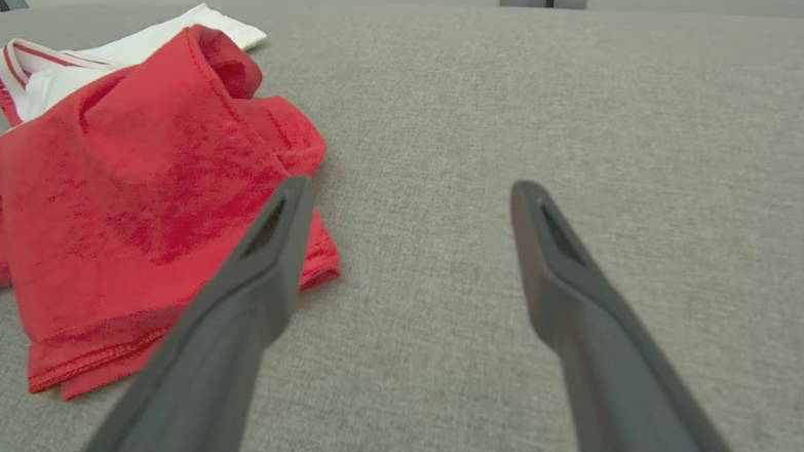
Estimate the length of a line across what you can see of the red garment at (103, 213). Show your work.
True span ≈ 14.0 cm
Endpoints: (17, 297), (256, 66)
Span in pixels = √((256 - 17)² + (297 - 66)²) = 332 px
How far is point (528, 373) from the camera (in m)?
0.17
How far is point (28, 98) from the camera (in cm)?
29.5
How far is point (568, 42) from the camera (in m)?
0.32
